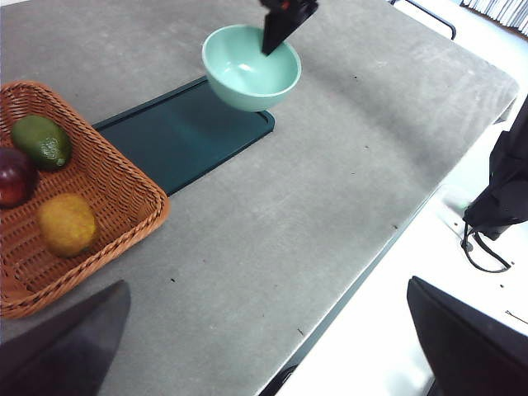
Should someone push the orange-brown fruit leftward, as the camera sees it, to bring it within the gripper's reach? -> no
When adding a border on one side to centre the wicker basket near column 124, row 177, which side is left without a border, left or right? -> right
